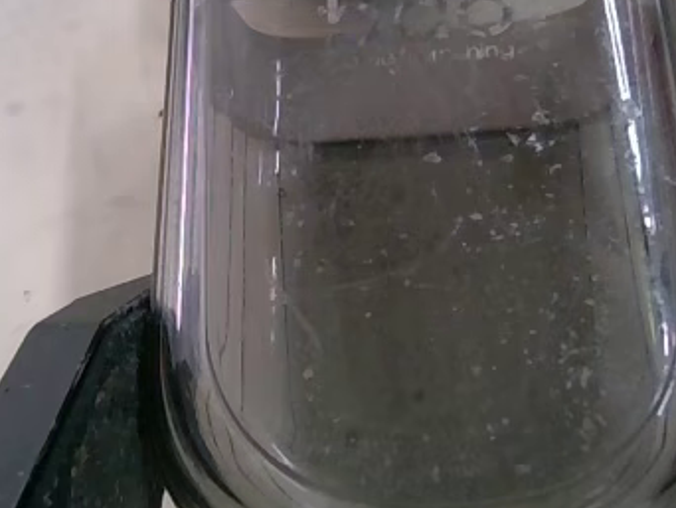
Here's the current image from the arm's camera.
When the spot at x=252, y=230 and the spot at x=4, y=214 are compared by camera distance, the farther is the spot at x=4, y=214.
By my estimate, the spot at x=91, y=143 is 13.5 centimetres from the camera.
The camera is separated from the spot at x=206, y=170 by 9.0 centimetres.
The spot at x=178, y=180 appears at a camera distance of 9.2 centimetres.
The spot at x=588, y=99 has a depth from the camera of 8.3 centimetres.
The distance from the camera to the spot at x=182, y=48 is 9.7 centimetres.
Measured point to point, the spot at x=4, y=214 and the spot at x=206, y=170 are 5.8 centimetres apart.
